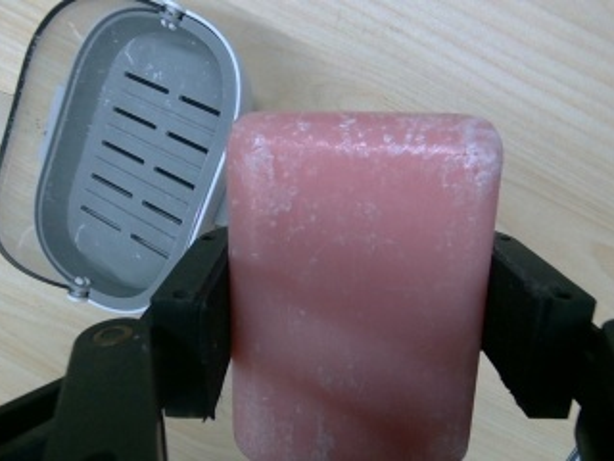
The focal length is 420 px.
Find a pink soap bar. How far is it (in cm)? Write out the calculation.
Location: (363, 189)
Opposite edges: (233, 287), (484, 287)
Size in pixels = 484 - 233 = 251 px
Actual size ≈ 4.8 cm
Depth = focal length * actual size / size in pixels = 420 * 4.8 / 251 = 8.0 cm
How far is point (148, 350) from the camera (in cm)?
6.5
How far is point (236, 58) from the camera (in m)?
0.153
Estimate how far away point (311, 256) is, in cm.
7.7
